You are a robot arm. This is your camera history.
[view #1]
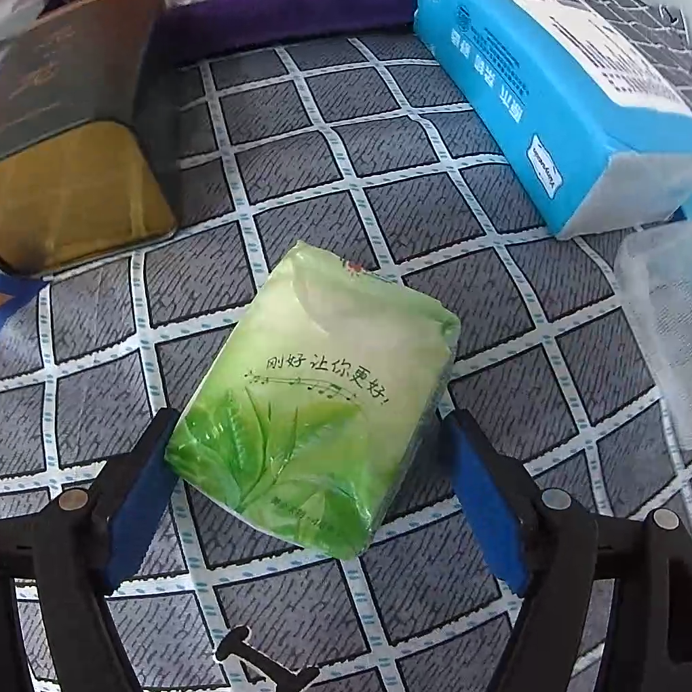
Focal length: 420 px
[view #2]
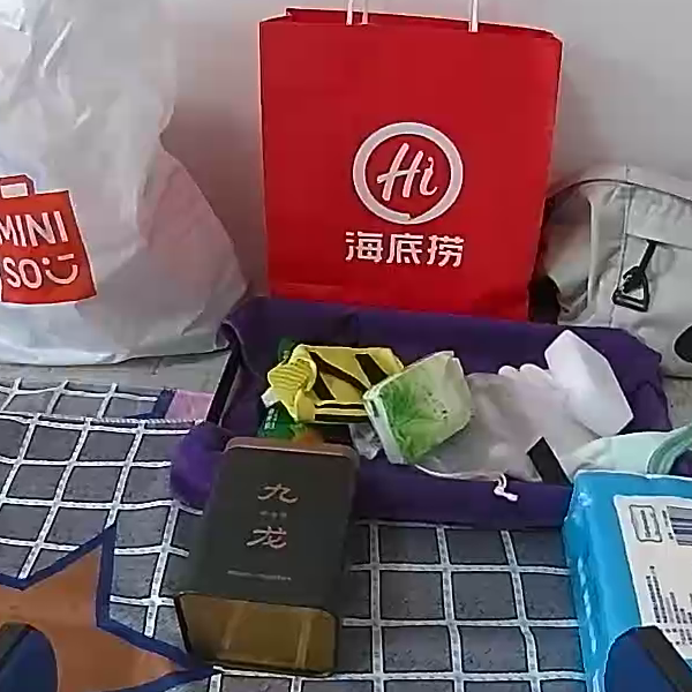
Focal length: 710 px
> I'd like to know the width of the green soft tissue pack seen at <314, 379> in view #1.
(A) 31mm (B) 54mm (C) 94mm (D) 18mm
B
